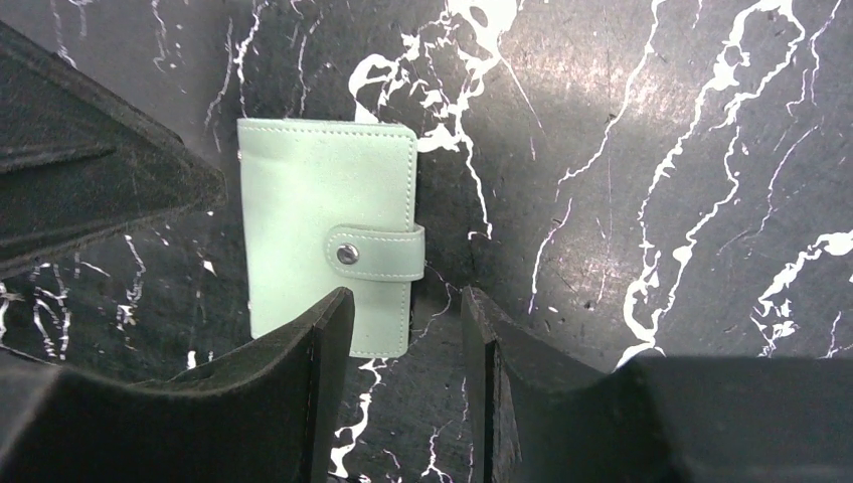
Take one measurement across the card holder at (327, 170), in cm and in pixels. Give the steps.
Actual span: about 8.1 cm
Edges: (245, 237), (423, 237)
Span in pixels = 423 - 245 = 178 px
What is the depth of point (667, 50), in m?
0.16
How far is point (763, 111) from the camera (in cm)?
16.1
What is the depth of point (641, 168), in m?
0.17
